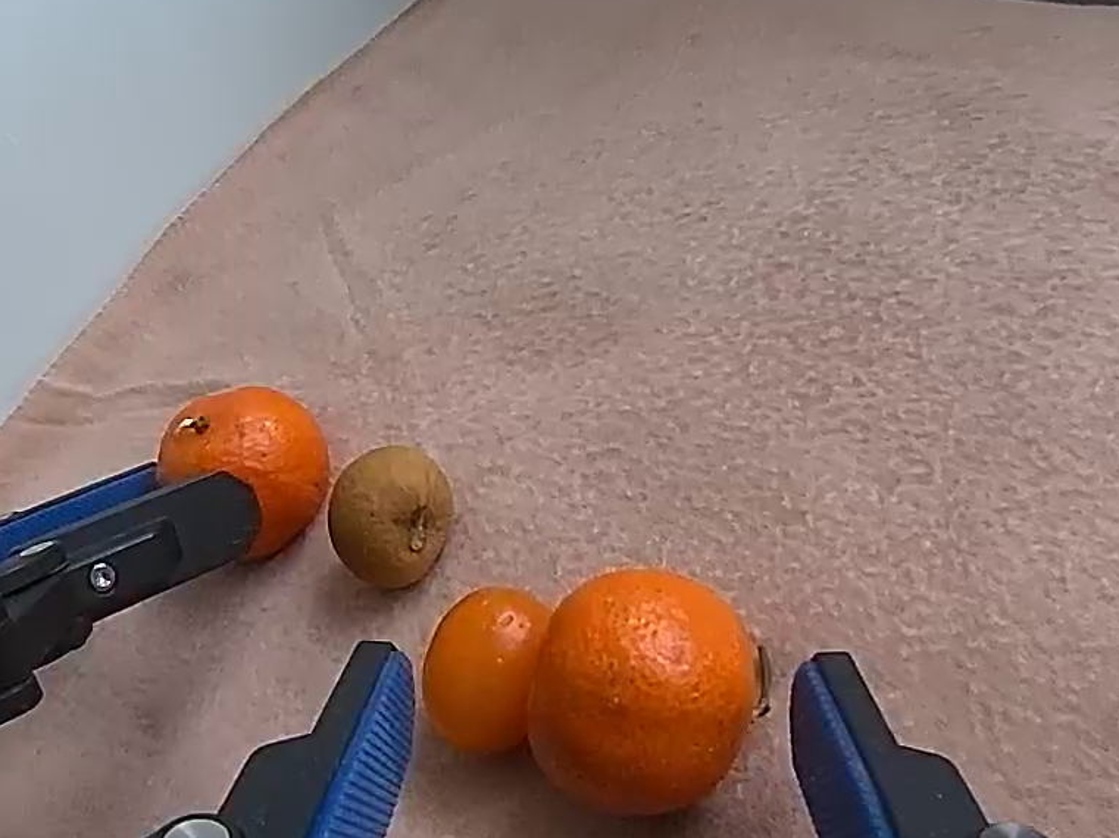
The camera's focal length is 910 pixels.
(1) Determine whether the small brown fruit is wider than 1 centimetre.
(A) No
(B) Yes
Solution: (B) Yes
(2) Depth to the small brown fruit, please.
(A) 34 centimetres
(B) 17 centimetres
Solution: (B) 17 centimetres
